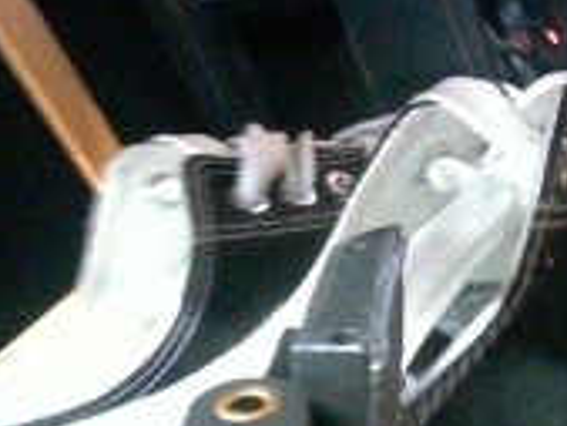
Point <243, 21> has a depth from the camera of 1.46 meters.
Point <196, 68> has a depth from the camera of 1.42 meters.
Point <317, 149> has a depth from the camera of 0.21 meters.
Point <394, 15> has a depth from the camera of 1.41 meters.
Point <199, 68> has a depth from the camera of 1.42 meters.
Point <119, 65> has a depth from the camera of 1.37 meters.
